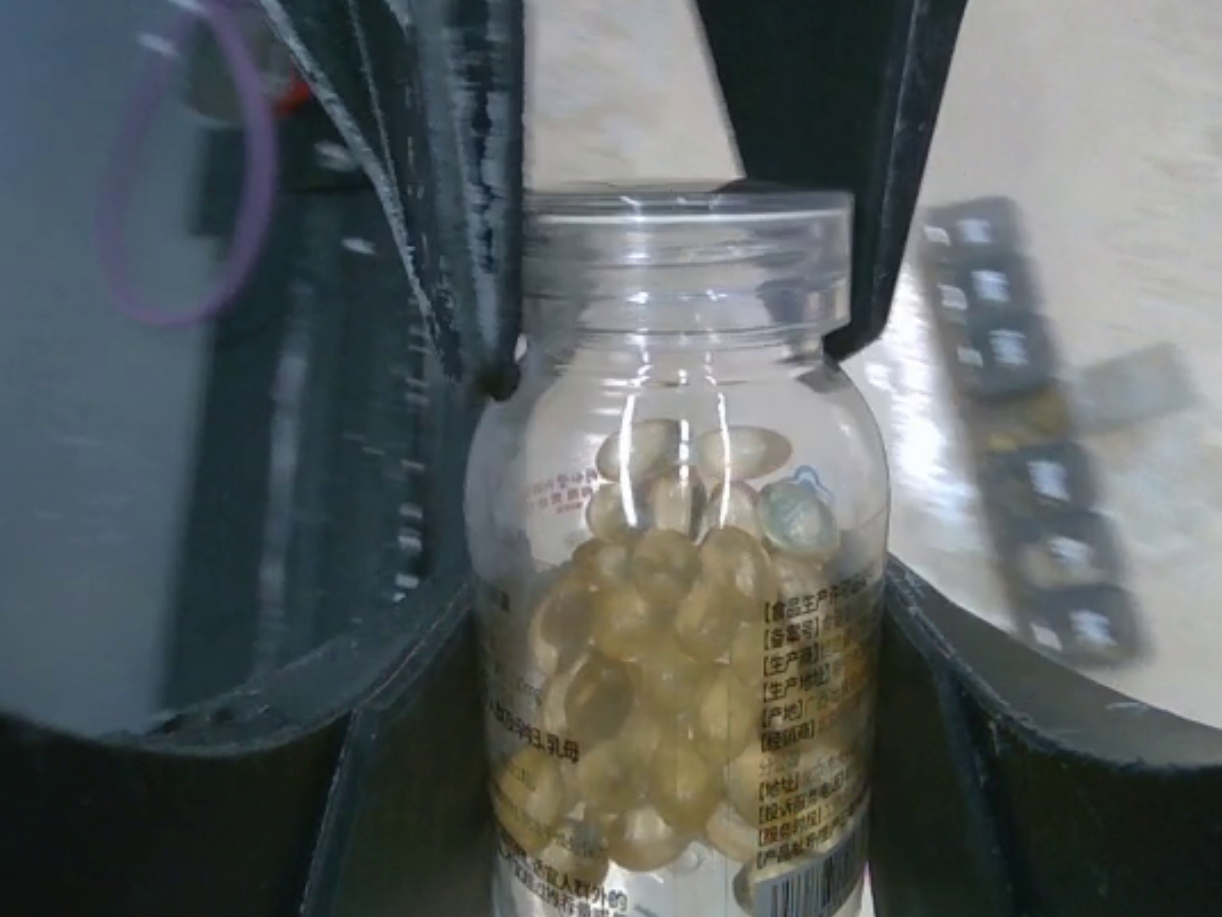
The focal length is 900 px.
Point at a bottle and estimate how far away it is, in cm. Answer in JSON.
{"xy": [680, 484], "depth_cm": 8.7}
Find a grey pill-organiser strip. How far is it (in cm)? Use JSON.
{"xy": [1061, 555], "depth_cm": 35.7}
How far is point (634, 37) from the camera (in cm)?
46.2
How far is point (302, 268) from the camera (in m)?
0.436
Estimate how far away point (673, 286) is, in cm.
8.4
